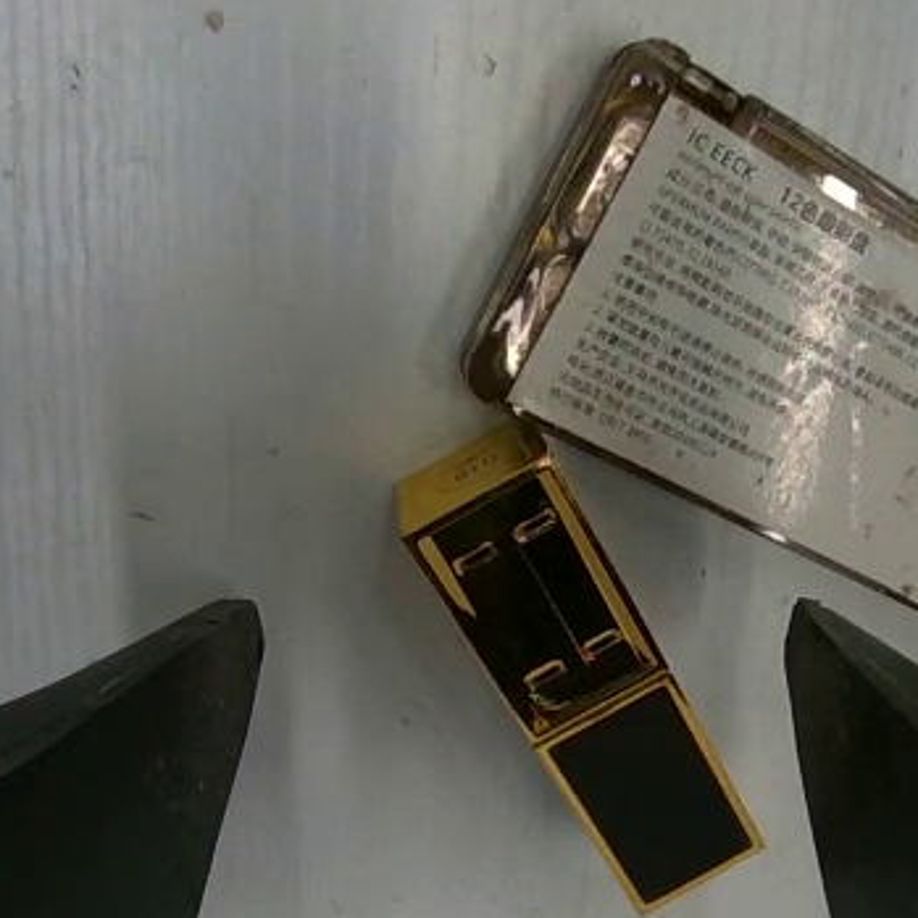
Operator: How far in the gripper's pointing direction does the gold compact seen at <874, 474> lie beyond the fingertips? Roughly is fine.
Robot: approx. 2 centimeters
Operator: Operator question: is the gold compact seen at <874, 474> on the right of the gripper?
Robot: yep
